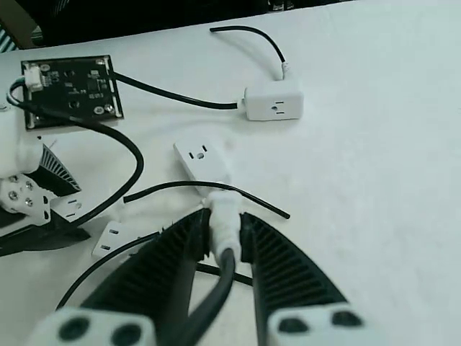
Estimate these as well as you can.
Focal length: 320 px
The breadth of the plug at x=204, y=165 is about 29 mm.
